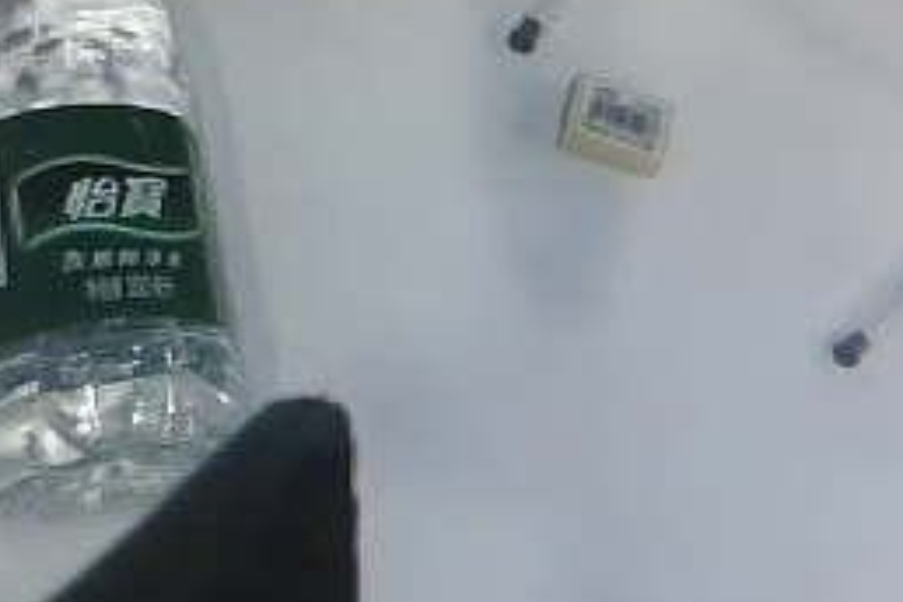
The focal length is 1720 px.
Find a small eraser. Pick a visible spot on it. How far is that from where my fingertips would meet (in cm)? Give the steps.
Where the fingertips would meet: pixel (728, 516), depth ≈ 12.0 cm
Small eraser: pixel (617, 124), depth ≈ 50.8 cm
Forward = object depth - fingertip depth = 50.8 - 12.0 = 38.8 cm
Right of the fingertips ≈ -2.6 cm
Down from the fingertips ≈ -1.4 cm
Straight-line distance = √(forward² + right² + down²) = √(38.8² + (-2.6)² + (-1.4)²) = 38.9 cm
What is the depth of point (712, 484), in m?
0.478
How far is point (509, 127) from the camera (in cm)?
50.6
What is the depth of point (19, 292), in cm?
37.8
